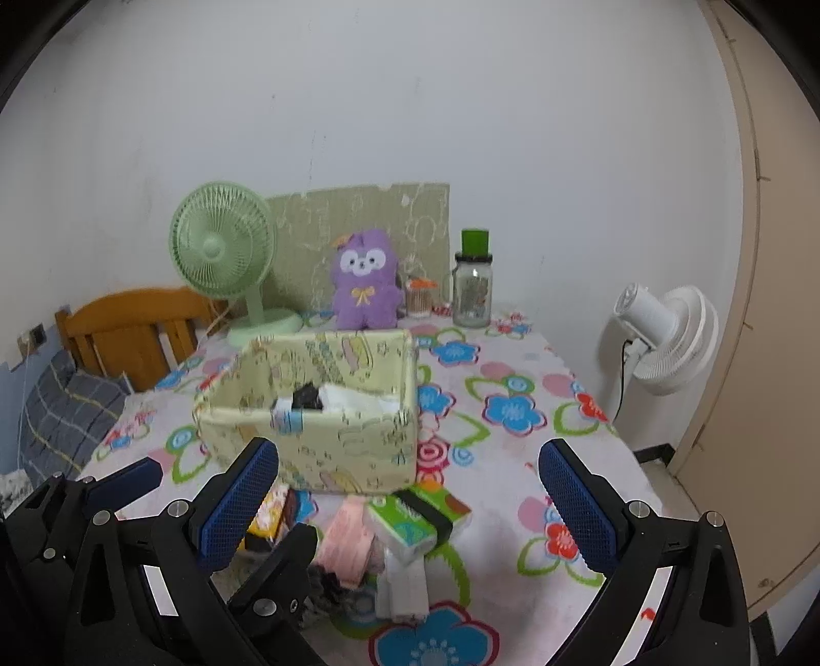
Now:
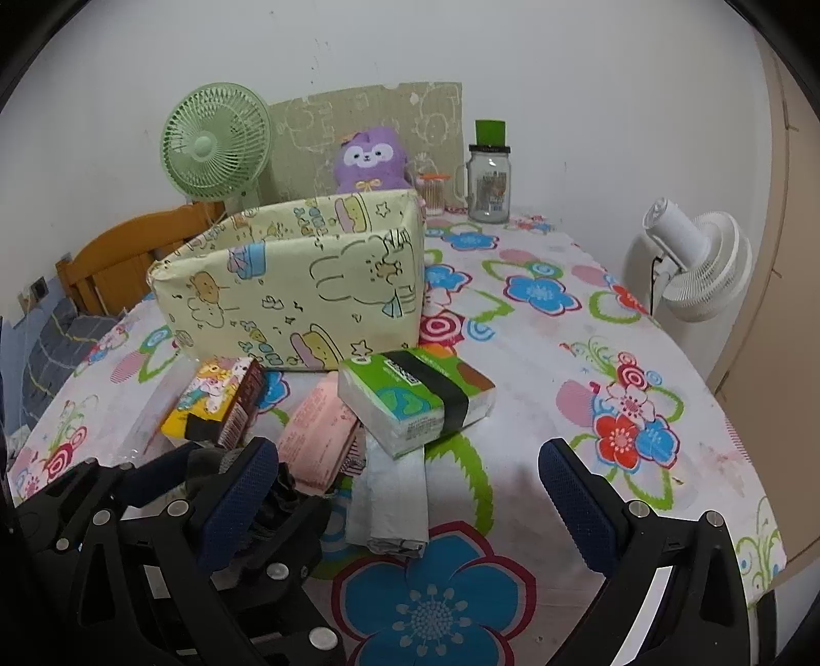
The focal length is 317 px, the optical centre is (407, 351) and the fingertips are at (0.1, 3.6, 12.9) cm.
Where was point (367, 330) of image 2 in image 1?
[380, 472]
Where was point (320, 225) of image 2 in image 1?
[329, 358]
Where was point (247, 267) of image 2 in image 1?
[287, 428]
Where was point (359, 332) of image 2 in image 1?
[373, 473]
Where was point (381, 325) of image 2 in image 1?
[390, 469]
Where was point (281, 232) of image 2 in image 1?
[294, 360]
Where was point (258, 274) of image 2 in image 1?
[295, 433]
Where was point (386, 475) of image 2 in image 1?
[400, 574]
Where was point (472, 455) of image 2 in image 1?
[455, 556]
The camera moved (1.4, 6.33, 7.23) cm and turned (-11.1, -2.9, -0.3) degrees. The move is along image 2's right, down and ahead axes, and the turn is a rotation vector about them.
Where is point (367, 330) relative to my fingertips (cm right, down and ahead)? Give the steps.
In image 1: (380, 472)
Lens distortion: too large to triangulate
Estimated depth ≈ 19.0 cm
Right of the camera = (x − centre x) × depth ÷ focal length = (367 − 407) × 19.0 ÷ 317 = -2.4 cm
Down from the camera = (y − centre y) × depth ÷ focal length = (330 − 351) × 19.0 ÷ 317 = -1.3 cm
Offset = (right, down, depth) − fingertips = (-2.4, -1.3, 19.0) − (0.1, 3.6, 12.9) = (-2.5, -4.9, 6.1) cm
Between the fingers? no
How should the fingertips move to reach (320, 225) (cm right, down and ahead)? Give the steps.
In image 1: (329, 358)
Lens distortion: too large to triangulate
Estimated depth ≈ 29.1 cm
Right of the camera ≈ -8.7 cm
Down from the camera ≈ -12.6 cm
Offset = (right, down, depth) − fingertips = (-8.7, -12.6, 29.1) − (0.1, 3.6, 12.9) = (-8.8, -16.2, 16.2) cm
Between the fingers? no
